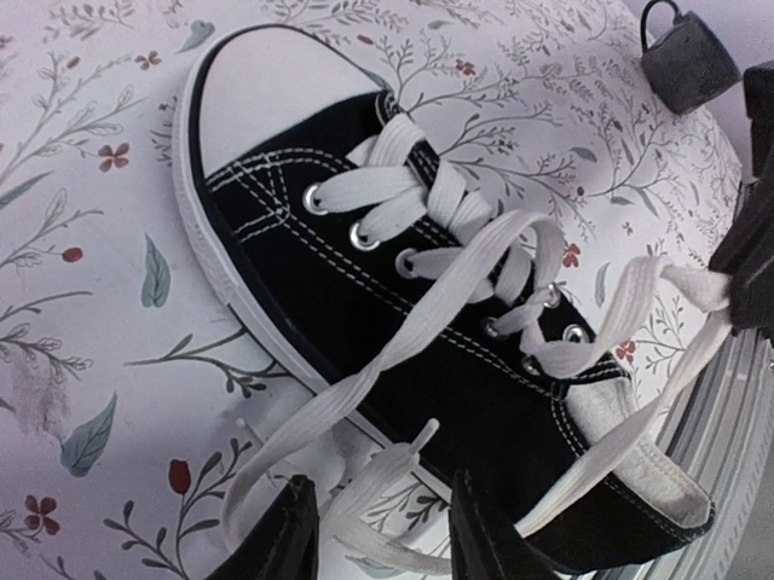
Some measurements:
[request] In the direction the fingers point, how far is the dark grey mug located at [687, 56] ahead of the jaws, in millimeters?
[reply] Looks like 292 millimeters.
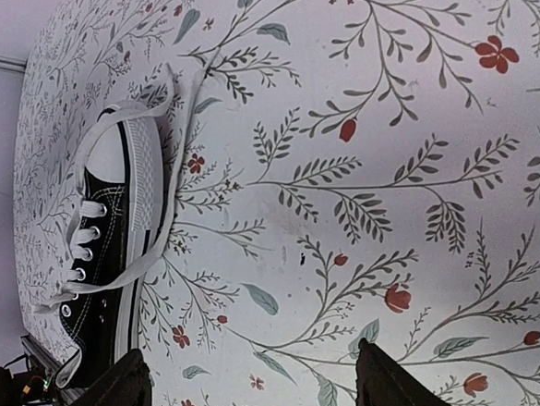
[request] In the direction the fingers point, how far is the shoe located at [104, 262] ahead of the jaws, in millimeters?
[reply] Looks like 102 millimeters.
